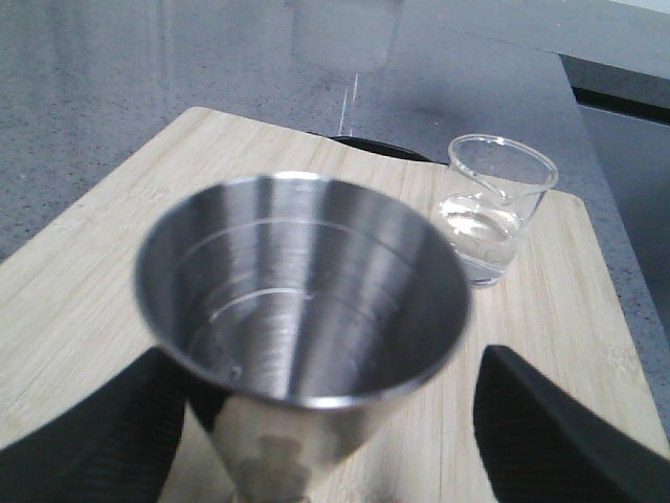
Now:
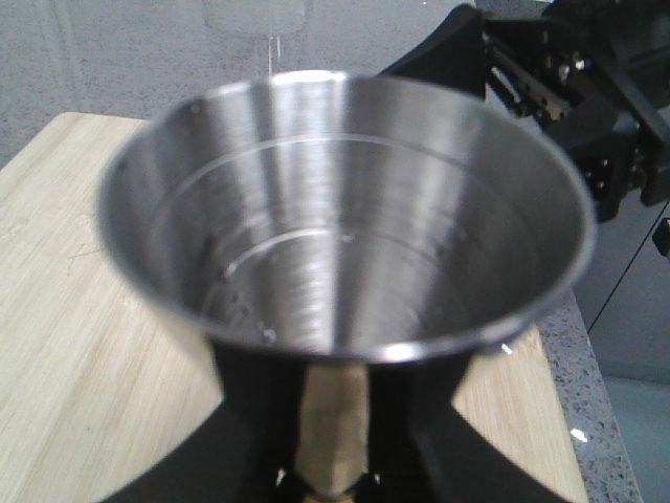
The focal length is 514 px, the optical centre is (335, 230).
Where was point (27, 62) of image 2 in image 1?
[156, 61]
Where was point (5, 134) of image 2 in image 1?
[138, 119]
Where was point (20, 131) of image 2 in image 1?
[151, 118]
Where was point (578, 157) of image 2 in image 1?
out of view
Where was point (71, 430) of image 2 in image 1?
hidden
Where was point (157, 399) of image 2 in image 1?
hidden
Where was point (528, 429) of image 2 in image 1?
hidden
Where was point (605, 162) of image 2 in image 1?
out of view
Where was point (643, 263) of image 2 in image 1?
out of view
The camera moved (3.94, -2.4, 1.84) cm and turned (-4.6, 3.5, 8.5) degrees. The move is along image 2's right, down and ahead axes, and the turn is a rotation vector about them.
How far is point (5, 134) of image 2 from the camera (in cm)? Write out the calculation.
Match in image 1: (138, 119)
Lens distortion: small
Without the rotation = (138, 119) rotated by (4.6, -3.5, -8.5) degrees = (79, 106)
Disparity in x = 79 - 5 = 74 px
Pixels from centre = 79 - 335 = -256 px
Depth = (focal length * move right - pixels from centre * move ahead) / disparity = (514 * 3.94 - (-256) * 1.84) / 74 = (2025.16 - (-471.04)) / 74 = 2496.2 / 74 = 33.7 cm
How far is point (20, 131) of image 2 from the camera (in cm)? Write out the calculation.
Match in image 1: (151, 118)
Lens distortion: small
Without the rotation = (151, 118) rotated by (4.6, -3.5, -8.5) degrees = (92, 103)
Disparity in x = 92 - 20 = 72 px
Pixels from centre = 92 - 335 = -243 px
Depth = (focal length * move right - pixels from centre * move ahead) / disparity = (514 * 3.94 - (-243) * 1.84) / 72 = (2025.16 - (-447.12)) / 72 = 2472.28 / 72 = 34.3 cm
